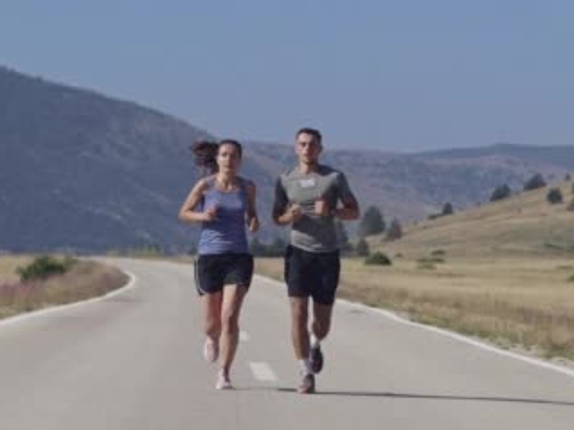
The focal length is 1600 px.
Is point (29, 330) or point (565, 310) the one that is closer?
point (29, 330)

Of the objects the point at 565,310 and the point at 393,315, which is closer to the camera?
the point at 393,315

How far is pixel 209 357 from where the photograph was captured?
45.5 feet

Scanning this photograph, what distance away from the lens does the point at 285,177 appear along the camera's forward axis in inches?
519

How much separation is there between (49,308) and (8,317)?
15.5 ft

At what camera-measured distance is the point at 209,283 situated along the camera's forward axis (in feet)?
43.8

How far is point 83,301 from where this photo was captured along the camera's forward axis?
36.8m

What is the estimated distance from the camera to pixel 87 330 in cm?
2308

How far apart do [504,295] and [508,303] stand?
9.52m

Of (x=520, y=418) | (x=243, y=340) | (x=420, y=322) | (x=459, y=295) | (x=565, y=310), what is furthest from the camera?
(x=459, y=295)

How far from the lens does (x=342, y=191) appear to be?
520 inches

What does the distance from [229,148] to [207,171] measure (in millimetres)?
784

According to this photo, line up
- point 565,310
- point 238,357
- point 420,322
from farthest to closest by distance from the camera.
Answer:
point 565,310 > point 420,322 > point 238,357

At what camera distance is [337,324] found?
84.2ft

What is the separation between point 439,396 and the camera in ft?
43.6

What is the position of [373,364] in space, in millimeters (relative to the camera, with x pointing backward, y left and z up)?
(-16879, -913, -1578)

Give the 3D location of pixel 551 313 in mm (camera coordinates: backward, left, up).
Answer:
(-31448, -5204, -1947)

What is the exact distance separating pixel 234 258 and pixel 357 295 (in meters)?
28.0

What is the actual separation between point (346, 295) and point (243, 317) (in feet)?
44.6

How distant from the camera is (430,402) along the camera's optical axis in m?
12.8

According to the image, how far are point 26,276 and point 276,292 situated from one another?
14.8 metres

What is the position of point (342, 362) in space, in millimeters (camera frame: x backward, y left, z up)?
(-17018, -594, -1572)
